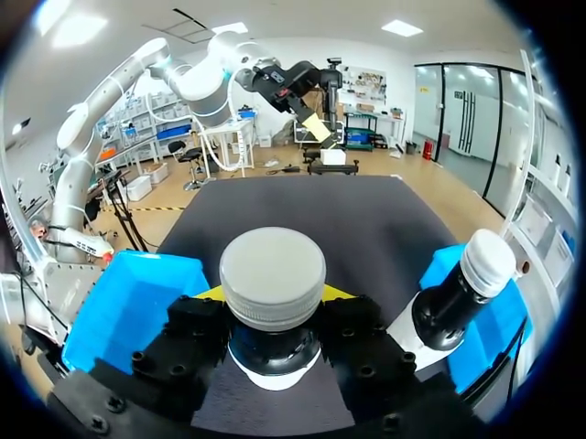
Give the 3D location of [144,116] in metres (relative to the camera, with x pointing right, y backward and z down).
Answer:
(-3.260, -3.268, -2.308)

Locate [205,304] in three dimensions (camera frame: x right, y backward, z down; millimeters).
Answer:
(-36, -78, 42)

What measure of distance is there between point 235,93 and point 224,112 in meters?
3.804

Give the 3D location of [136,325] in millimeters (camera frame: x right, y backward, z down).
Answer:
(-218, -192, 167)

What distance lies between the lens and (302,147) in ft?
11.101

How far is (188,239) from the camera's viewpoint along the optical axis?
1.213 feet

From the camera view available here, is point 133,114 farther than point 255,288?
Yes

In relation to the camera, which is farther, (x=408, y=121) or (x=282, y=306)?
(x=408, y=121)

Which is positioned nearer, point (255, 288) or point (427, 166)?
point (255, 288)

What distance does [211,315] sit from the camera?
6.9 centimetres

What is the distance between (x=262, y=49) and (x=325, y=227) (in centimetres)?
40.2

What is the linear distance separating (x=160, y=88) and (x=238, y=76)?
14.579ft

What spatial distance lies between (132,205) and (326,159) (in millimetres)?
2669

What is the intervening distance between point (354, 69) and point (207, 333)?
4623 millimetres

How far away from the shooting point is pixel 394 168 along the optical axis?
2.668 meters

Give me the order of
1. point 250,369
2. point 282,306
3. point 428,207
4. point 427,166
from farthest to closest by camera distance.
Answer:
point 427,166
point 428,207
point 250,369
point 282,306

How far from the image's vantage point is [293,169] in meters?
2.661

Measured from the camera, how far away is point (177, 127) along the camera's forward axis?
11.778ft

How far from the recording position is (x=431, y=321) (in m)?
0.085

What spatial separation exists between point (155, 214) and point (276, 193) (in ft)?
6.365

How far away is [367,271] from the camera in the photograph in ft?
0.964

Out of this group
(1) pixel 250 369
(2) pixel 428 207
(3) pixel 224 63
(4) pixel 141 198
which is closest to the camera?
(1) pixel 250 369

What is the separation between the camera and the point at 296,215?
435 millimetres
